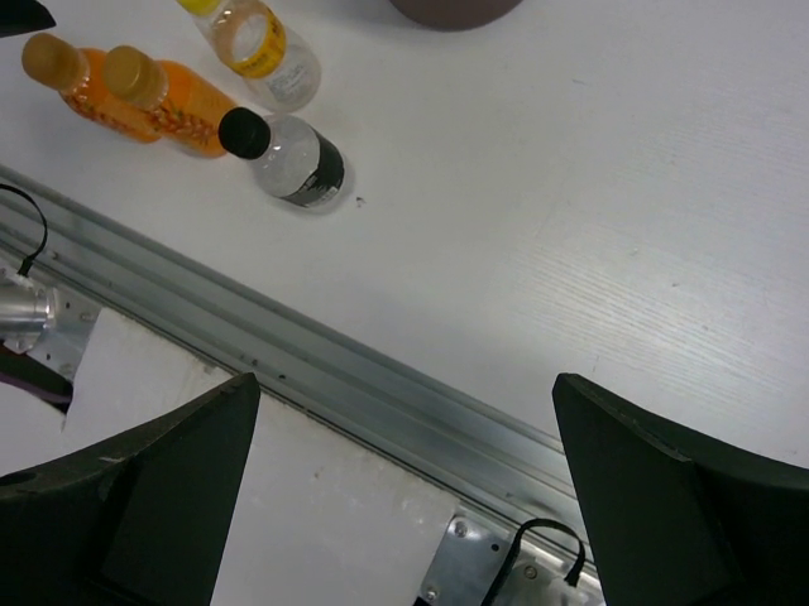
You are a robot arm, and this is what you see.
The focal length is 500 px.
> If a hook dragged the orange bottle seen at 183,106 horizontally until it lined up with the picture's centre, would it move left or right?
right
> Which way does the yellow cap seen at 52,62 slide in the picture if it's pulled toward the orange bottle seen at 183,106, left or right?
right
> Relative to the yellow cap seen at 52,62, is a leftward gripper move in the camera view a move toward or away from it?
toward
